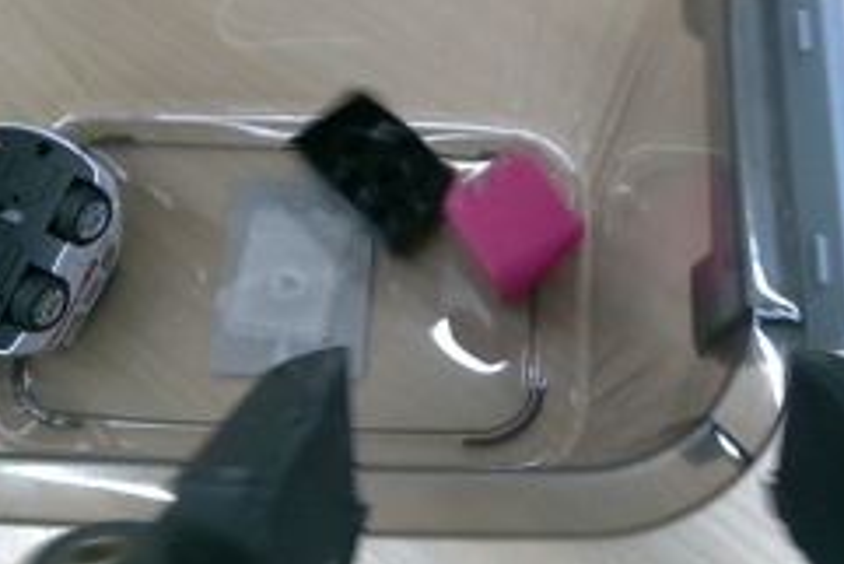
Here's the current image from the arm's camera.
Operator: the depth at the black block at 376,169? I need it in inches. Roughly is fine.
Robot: Roughly 10 in
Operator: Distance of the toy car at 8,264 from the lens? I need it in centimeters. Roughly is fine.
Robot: Roughly 21 cm
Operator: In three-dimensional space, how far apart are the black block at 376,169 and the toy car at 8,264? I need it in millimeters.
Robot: Roughly 109 mm
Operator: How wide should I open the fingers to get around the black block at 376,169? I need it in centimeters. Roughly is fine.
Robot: Roughly 3 cm
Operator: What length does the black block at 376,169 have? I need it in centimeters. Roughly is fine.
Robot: Roughly 5 cm
